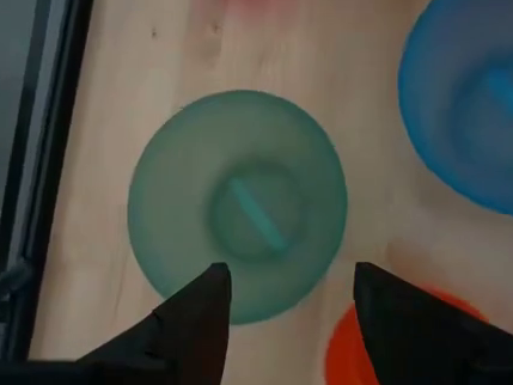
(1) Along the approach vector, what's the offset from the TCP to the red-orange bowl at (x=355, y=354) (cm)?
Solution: The red-orange bowl at (x=355, y=354): 14.4 centimetres.
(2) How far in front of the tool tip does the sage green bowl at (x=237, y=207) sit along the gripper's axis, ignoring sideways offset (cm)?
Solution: Estimated 22.9 centimetres.
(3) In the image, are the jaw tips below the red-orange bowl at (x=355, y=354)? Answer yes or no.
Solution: No.
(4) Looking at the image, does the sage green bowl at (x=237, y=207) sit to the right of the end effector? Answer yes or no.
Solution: no
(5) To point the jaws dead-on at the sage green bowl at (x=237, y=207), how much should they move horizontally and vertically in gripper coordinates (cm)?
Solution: The in-plane displacement from the gripper axis to the sage green bowl at (x=237, y=207) amounts to 3.3 centimetres to the left and 5.7 centimetres down.
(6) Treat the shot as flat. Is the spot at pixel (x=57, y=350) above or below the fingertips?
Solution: The spot at pixel (x=57, y=350) appears below the fingertips in the shot.
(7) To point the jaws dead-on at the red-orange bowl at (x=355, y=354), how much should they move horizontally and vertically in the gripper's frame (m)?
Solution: Go 0.061 metres to the right and 0.147 metres down.
